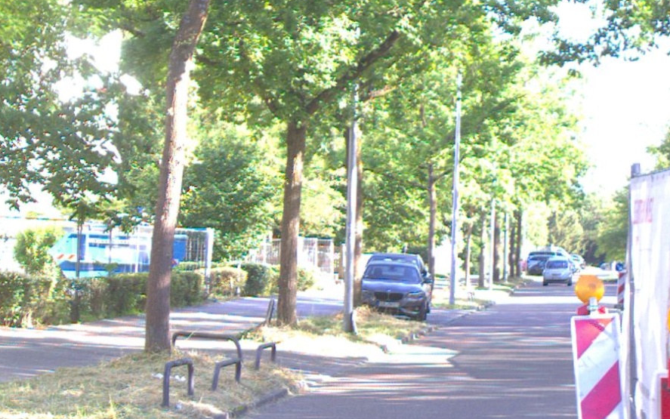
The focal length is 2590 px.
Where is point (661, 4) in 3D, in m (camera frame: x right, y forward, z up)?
(5.47, 43.89, 3.42)

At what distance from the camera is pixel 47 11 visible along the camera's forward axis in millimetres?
36725

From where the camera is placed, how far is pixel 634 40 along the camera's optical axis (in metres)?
48.4

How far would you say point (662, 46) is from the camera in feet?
142

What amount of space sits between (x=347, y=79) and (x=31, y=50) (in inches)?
233

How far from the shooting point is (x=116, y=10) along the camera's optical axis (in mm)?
40313

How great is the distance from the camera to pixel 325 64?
41619 millimetres

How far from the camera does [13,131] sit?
162 ft

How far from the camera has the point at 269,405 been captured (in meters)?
26.8

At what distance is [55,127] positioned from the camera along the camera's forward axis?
163 ft

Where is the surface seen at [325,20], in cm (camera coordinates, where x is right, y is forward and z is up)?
(-15, 4076, 294)

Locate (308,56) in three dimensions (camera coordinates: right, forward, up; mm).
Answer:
(-430, 42534, 2495)

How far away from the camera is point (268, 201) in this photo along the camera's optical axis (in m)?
79.8
